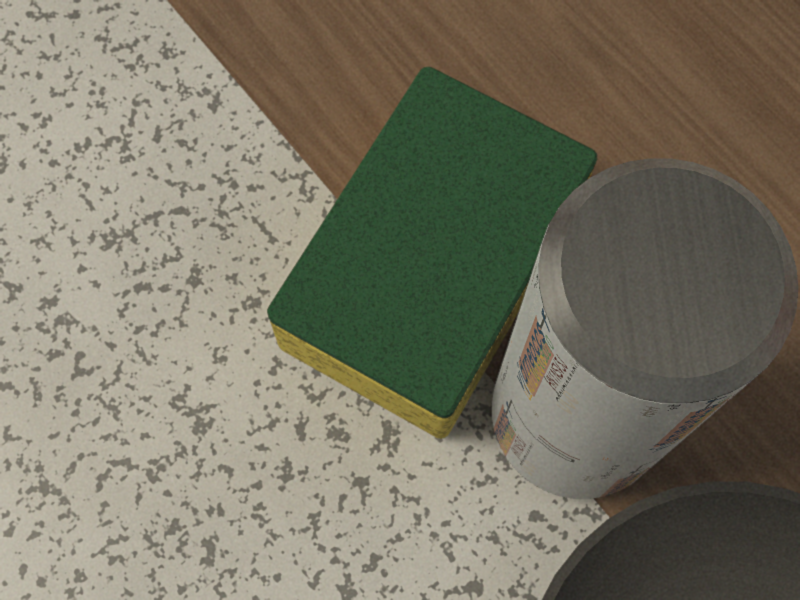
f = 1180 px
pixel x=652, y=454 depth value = 11.4in.
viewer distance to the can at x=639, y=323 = 9.2in.
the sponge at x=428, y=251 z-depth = 13.5in.
